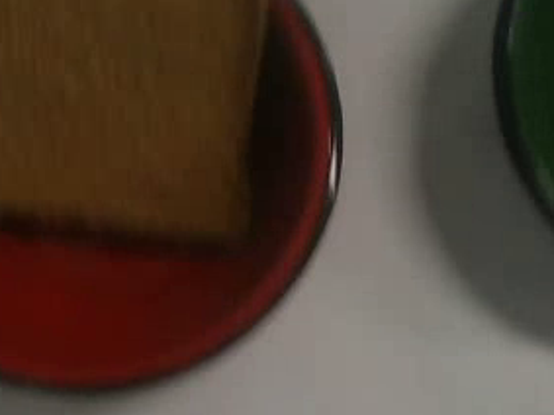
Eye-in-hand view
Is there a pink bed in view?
Nope.

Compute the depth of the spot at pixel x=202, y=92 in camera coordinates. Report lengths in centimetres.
38.8

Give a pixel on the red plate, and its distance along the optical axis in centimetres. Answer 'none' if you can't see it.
x=81, y=312, 39.3 cm

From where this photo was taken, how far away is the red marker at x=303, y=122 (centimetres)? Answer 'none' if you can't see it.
none

